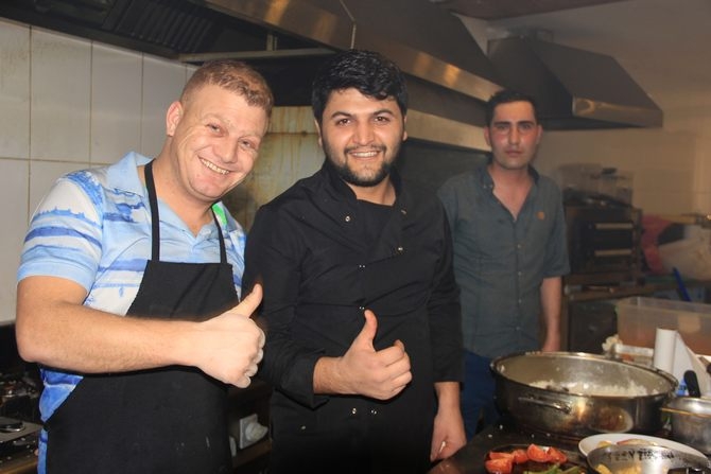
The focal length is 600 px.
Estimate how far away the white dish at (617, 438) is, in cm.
127.0
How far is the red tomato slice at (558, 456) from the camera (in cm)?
125.3
